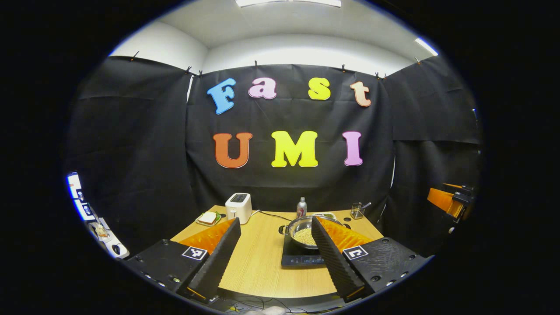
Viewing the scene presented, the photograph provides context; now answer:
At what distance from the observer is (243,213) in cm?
70.0

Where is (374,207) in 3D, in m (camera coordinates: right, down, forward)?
(0.841, 0.479, 0.971)

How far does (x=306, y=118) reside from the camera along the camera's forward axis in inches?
36.71

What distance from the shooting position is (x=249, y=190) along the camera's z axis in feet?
3.25

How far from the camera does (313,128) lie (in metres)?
0.94

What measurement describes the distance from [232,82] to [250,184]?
3.007 ft

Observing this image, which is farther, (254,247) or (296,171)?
(296,171)

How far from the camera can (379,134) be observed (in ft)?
2.85

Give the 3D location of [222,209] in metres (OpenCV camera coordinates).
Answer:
(-0.426, 0.420, 0.932)

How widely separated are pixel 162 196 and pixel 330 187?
1.22m

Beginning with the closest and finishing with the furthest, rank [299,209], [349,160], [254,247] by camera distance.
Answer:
[254,247] < [299,209] < [349,160]

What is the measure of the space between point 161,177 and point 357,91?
1.61 meters

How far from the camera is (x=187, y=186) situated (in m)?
0.94

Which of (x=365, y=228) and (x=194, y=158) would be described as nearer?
(x=365, y=228)

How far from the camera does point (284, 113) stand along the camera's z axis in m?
0.93

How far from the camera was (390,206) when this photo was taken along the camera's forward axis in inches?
34.51

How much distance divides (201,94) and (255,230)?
120.0 centimetres
